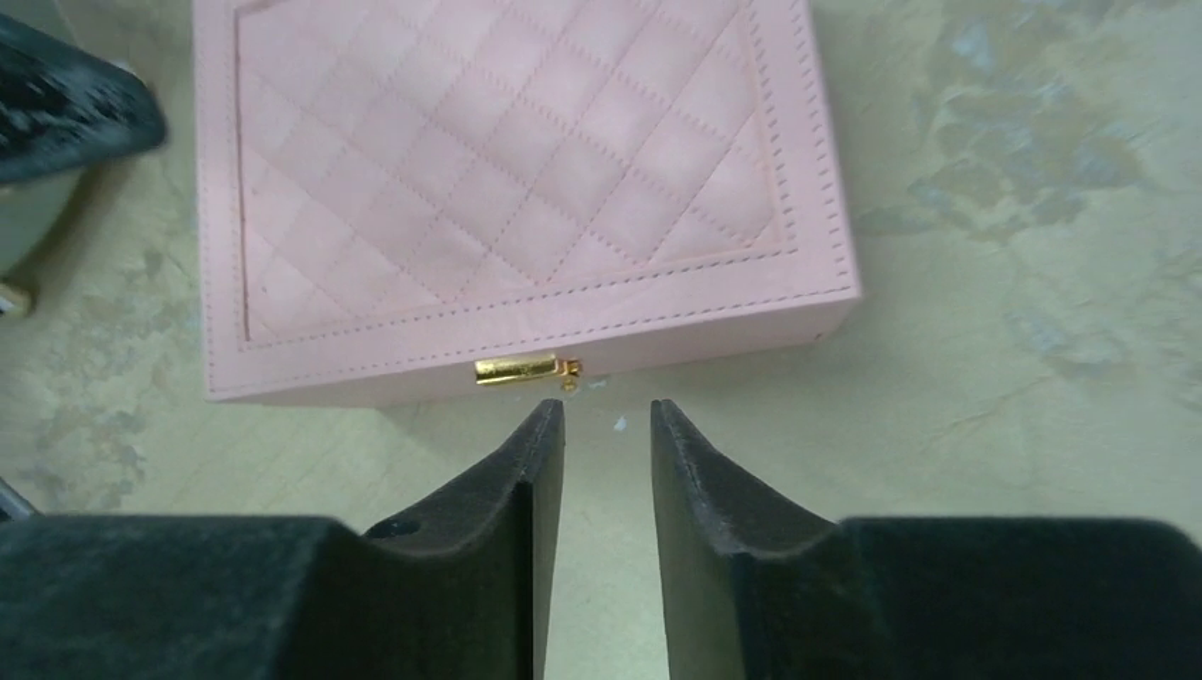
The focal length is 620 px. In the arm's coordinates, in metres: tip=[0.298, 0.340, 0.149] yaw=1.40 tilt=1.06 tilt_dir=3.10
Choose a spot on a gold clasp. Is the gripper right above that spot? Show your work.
Gold clasp: at (536, 367)
Where the gripper would land: (678, 427)
Offset right in the image: about -0.040 m
Offset up in the image: about 0.020 m
Image right, in the arm's axes = (cos(yaw), sin(yaw)) = (cos(1.40), sin(1.40)) = (0.170, 0.985)
Image up, in the arm's axes = (-sin(yaw), cos(yaw)) = (-0.985, 0.170)
Move = offset right * image right + offset up * image up = -0.040 * (0.170, 0.985) + 0.020 * (-0.985, 0.170) = (-0.026, -0.036) m
Target = tip + move = (0.298, 0.340) + (-0.026, -0.036) = (0.272, 0.304) m
Distance to move = sqrt((-0.026)^2 + (-0.036)^2) = 0.044 m
Lined up (within 0.02 m)? 0.044 >= 0.02, so no
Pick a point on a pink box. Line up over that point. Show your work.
Pink box: at (515, 177)
Where the gripper would land: (678, 427)
Offset right in the image: about -0.039 m
Offset up in the image: about 0.080 m
Image right, in the arm's axes = (cos(yaw), sin(yaw)) = (cos(1.40), sin(1.40)) = (0.170, 0.985)
Image up, in the arm's axes = (-sin(yaw), cos(yaw)) = (-0.985, 0.170)
Move = offset right * image right + offset up * image up = -0.039 * (0.170, 0.985) + 0.080 * (-0.985, 0.170) = (-0.085, -0.025) m
Target = tip + move = (0.298, 0.340) + (-0.085, -0.025) = (0.213, 0.315) m
Distance to move = sqrt((-0.085)^2 + (-0.025)^2) = 0.089 m
Already lined up (within 0.02 m)? 0.089 >= 0.02, so no
